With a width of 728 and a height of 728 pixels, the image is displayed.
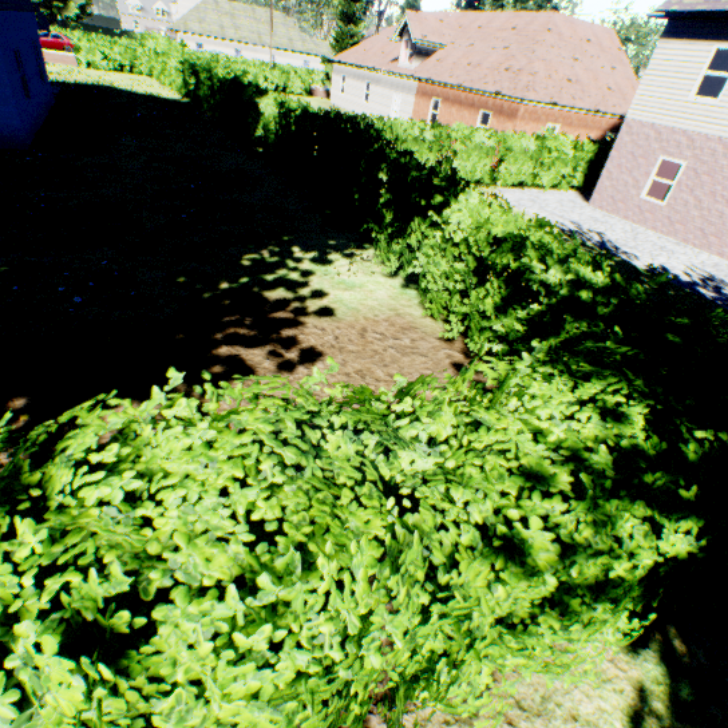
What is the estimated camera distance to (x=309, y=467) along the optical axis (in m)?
2.32

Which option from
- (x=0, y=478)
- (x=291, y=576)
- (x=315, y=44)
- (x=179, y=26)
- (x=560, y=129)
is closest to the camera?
(x=291, y=576)

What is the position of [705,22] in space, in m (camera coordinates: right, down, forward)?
(11.64, -11.66, 13.90)

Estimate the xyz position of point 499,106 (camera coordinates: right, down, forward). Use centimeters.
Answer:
(728, -1383, 2219)

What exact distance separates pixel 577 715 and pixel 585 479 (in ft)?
7.61

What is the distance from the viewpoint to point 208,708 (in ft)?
5.77

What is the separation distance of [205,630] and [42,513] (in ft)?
5.05

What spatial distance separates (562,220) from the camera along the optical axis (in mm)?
15924

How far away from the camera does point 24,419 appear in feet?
16.0

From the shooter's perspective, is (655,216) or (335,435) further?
(655,216)

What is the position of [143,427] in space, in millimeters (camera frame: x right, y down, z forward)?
(-1133, 320, 2235)

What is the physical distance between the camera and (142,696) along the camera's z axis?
5.68 feet

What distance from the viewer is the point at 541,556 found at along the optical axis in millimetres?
2022

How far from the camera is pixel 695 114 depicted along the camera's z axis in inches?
577

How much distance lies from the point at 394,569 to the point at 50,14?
9629 centimetres

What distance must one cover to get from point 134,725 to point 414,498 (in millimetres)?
2492

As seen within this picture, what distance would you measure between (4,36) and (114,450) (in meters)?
17.3

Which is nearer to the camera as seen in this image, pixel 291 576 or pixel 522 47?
pixel 291 576

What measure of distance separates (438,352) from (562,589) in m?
4.81

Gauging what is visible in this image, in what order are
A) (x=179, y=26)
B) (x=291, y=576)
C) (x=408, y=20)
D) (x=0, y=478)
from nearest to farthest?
1. (x=291, y=576)
2. (x=0, y=478)
3. (x=408, y=20)
4. (x=179, y=26)

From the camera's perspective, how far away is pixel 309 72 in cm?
5464

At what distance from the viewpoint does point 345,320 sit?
7.64m

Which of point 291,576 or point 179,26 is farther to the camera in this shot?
point 179,26
